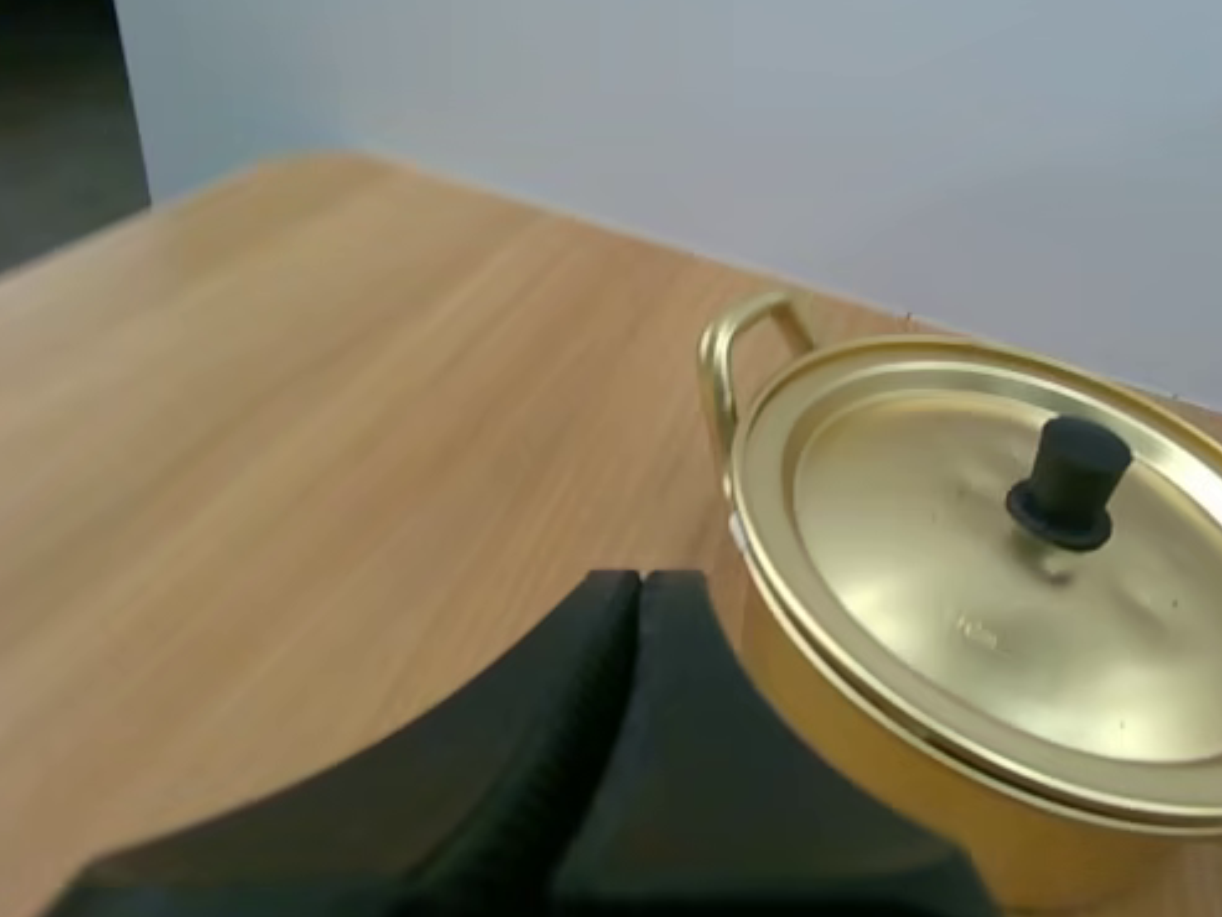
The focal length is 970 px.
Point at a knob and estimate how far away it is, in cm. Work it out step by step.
Location: (1072, 482)
Endpoints: (1047, 544), (1094, 421)
Span in pixels = √((1094 − 1047)² + (544 − 421)²) = 132 px
Actual span ≈ 3.3 cm
Distance = focal length × actual span / span in pixels = 970 × 3.3 / 132 = 24.2 cm
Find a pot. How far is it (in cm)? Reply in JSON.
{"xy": [982, 819], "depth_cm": 20.5}
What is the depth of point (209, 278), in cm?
38.5
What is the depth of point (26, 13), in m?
3.00
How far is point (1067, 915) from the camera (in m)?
0.24
